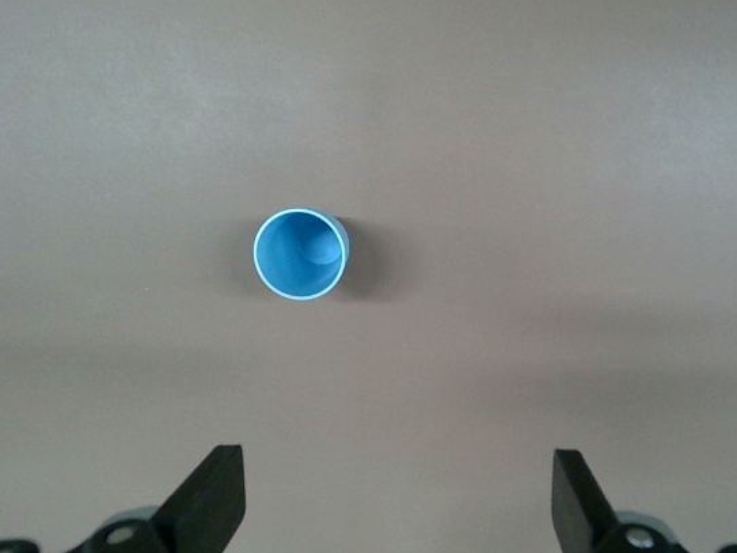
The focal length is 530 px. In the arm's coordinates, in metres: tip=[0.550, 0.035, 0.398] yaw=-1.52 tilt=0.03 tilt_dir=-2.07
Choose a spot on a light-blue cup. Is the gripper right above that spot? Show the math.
Light-blue cup: pixel (303, 245)
Where the gripper would land: (413, 274)
Error right in the image ~ -0.114 m
Error up in the image ~ 0.034 m
Image right, in the arm's axes = (cos(yaw), sin(yaw)) = (cos(-1.52), sin(-1.52)) = (0.051, -0.999)
Image up, in the arm's axes = (-sin(yaw), cos(yaw)) = (0.999, 0.051)
Move = error right * image right + error up * image up = -0.114 * (0.051, -0.999) + 0.034 * (0.999, 0.051) = (0.028, 0.116) m
Target = tip + move = (0.550, 0.035) + (0.028, 0.116) = (0.578, 0.151) m
Length of the move = sqrt(0.028**2 + 0.116**2) = 0.119 m
Lined up (within 0.02 m)? 0.119 >= 0.02, so no
